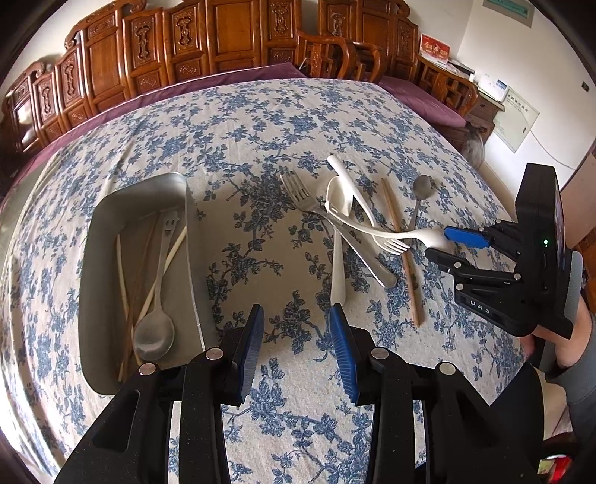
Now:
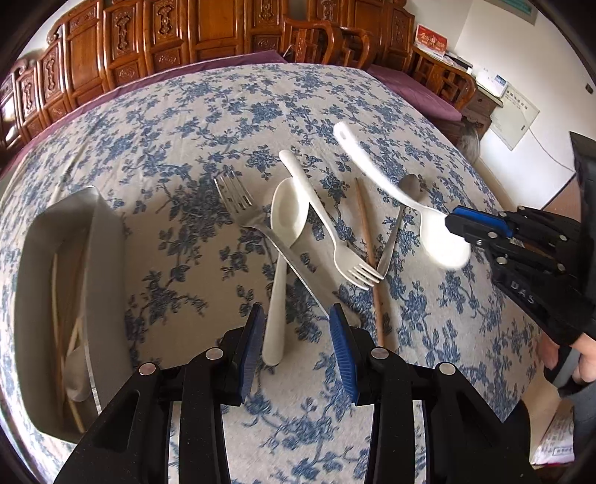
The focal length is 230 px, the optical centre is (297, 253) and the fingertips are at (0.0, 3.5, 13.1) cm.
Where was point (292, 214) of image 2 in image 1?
[340, 203]
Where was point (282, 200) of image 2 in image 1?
[333, 193]
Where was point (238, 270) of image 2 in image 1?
[304, 241]
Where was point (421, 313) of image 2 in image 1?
[438, 276]
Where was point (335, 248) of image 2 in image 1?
[373, 228]
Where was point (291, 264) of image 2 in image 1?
[345, 237]
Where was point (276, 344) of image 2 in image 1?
[340, 292]
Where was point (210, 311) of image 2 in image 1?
[285, 271]
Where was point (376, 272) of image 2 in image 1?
[403, 244]
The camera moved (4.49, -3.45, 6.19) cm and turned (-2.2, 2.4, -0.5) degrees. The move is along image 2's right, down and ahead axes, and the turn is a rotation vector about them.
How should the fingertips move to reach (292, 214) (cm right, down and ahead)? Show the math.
In image 1: (340, 203)
Lens distortion: small
Without the rotation = (340, 203) rotated by (2.2, -2.4, 0.5) degrees = (331, 194)
Disparity in x = 331 − 292 = 39 px
Pixels from centre = 331 − 297 = 34 px
Depth = (focal length × move right − pixels from centre × move ahead) / disparity = (230 × 4.49 − 34 × 6.19) / 39 = (1032.7 − 210.46) / 39 = 822.24 / 39 = 21.1 cm
Right of the camera = (x − centre x) × depth / focal length = (292 − 297) × 21.1 / 230 = -0.5 cm
Down from the camera = (y − centre y) × depth / focal length = (214 − 253) × 21.1 / 230 = -3.6 cm
From the fingertips = (right, down, depth) − fingertips = (-0.5, -3.6, 21.1) − (0.0, 3.5, 13.1) = (-0.5, -7.1, 8.0) cm
If I closed now, would that point be between the fingertips? no
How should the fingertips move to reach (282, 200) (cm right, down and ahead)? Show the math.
In image 1: (333, 193)
Lens distortion: small
Without the rotation = (333, 193) rotated by (2.2, -2.4, 0.5) degrees = (324, 184)
Disparity in x = 324 − 282 = 42 px
Pixels from centre = 324 − 297 = 27 px
Depth = (focal length × move right − pixels from centre × move ahead) / disparity = (230 × 4.49 − 27 × 6.19) / 42 = (1032.7 − 167.13) / 42 = 865.57 / 42 = 20.6 cm
Right of the camera = (x − centre x) × depth / focal length = (282 − 297) × 20.6 / 230 = -1.3 cm
Down from the camera = (y − centre y) × depth / focal length = (200 − 253) × 20.6 / 230 = -4.7 cm
From the fingertips = (right, down, depth) − fingertips = (-1.3, -4.7, 20.6) − (0.0, 3.5, 13.1) = (-1.3, -8.2, 7.5) cm
If I closed now, would that point be between the fingertips? no
